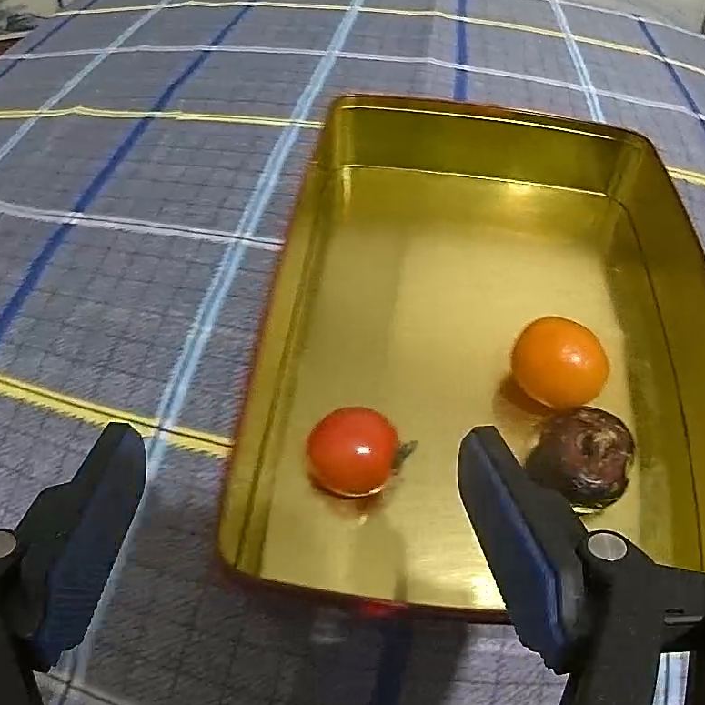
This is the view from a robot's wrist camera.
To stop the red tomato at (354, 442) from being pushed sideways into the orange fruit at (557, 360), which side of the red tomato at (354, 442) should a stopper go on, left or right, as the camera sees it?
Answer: right
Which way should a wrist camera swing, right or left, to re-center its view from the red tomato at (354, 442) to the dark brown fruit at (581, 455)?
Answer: right
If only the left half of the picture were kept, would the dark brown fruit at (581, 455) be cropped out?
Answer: yes
